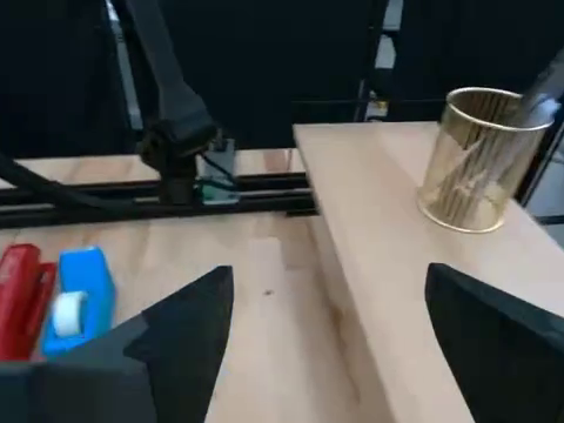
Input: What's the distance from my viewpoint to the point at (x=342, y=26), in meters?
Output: 1.183 meters
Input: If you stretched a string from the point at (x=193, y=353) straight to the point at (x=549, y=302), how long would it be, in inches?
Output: 11.5 inches
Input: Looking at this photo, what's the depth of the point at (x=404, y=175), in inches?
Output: 15.9 inches
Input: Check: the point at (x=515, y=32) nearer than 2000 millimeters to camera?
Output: yep
